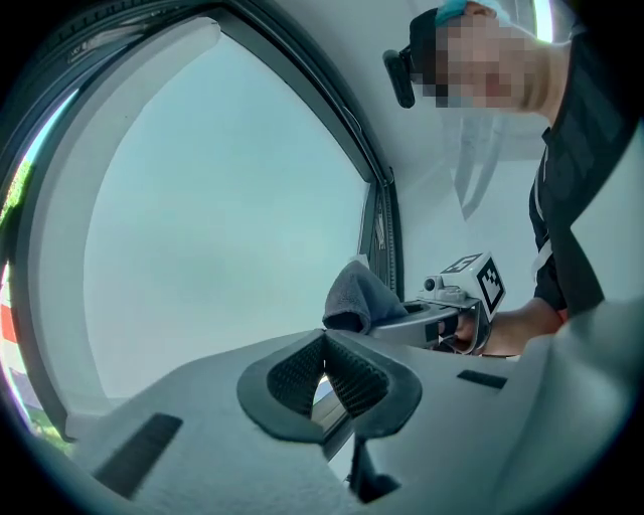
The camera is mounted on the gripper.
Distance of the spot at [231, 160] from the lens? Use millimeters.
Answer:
214 millimeters
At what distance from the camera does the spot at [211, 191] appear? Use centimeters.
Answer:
19.8 centimeters
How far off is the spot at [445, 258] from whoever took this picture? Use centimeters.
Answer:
49.7 centimeters
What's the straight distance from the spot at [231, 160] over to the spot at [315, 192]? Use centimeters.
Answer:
22.4 centimeters
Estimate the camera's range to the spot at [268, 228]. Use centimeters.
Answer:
28.9 centimeters
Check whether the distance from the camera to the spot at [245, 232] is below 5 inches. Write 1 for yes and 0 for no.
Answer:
0
